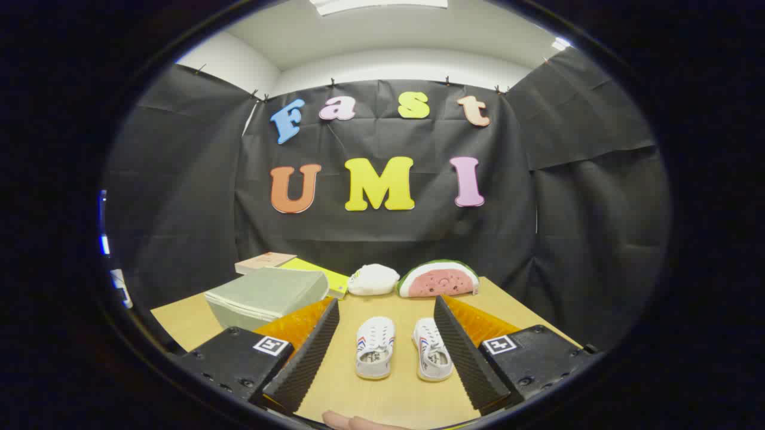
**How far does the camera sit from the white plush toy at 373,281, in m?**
0.674 meters

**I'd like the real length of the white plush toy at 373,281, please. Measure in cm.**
19.9 centimeters

